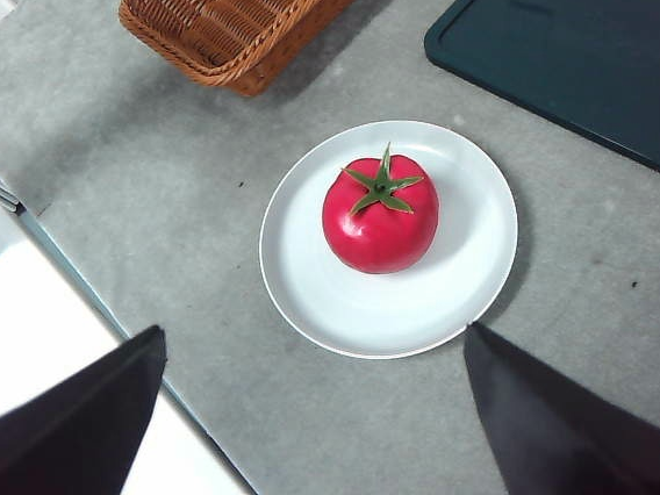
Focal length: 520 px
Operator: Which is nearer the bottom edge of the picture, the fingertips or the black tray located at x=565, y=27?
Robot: the fingertips
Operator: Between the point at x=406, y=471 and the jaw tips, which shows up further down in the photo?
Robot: the point at x=406, y=471
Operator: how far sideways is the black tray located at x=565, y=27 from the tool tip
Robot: right by 197 millimeters
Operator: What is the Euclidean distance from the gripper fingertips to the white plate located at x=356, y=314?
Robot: approximately 250 millimeters
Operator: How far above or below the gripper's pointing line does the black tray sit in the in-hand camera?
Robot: up by 60 millimeters
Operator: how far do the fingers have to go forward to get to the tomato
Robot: approximately 206 millimeters
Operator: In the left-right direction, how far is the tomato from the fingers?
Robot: right by 42 millimeters
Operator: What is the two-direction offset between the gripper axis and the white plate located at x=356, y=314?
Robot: right by 29 millimeters, down by 127 millimeters
